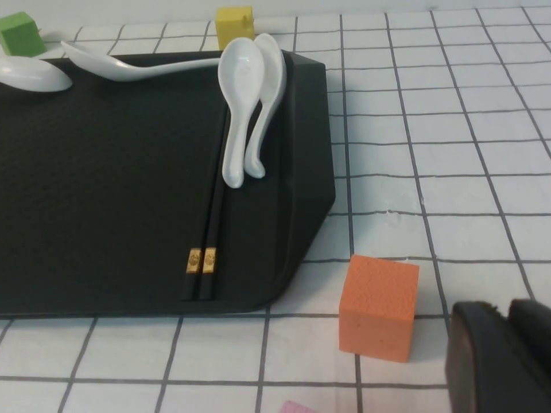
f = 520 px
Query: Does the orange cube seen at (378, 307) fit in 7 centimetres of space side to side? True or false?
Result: True
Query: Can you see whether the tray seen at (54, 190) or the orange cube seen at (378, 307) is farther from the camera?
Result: tray
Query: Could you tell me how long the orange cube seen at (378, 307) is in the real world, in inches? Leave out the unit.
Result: 2
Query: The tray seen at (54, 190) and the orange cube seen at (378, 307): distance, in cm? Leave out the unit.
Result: 26
